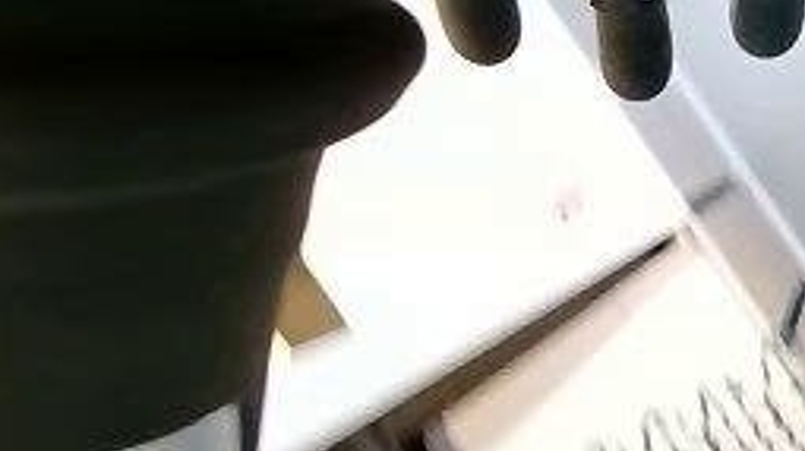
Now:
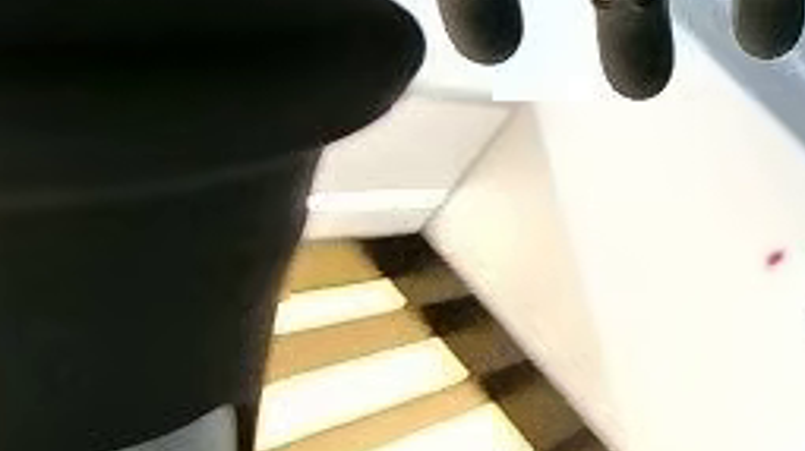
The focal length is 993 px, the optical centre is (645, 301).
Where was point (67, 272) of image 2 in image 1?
on the gripper
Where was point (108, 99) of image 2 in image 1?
on the gripper
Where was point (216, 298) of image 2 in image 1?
on the gripper
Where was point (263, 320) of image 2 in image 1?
on the gripper
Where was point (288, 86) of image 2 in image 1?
on the gripper
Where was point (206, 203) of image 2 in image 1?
on the gripper
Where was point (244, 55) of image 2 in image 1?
on the gripper
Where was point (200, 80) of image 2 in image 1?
on the gripper
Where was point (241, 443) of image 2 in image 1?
on the gripper
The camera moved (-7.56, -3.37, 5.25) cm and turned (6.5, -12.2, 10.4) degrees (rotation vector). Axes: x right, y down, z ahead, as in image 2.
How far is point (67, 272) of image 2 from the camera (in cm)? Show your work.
In image 1: it moves with the camera, so can't triangulate
Estimated depth ≈ 5.7 cm
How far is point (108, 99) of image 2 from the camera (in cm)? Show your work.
In image 1: it moves with the camera, so can't triangulate
Estimated depth ≈ 5.4 cm
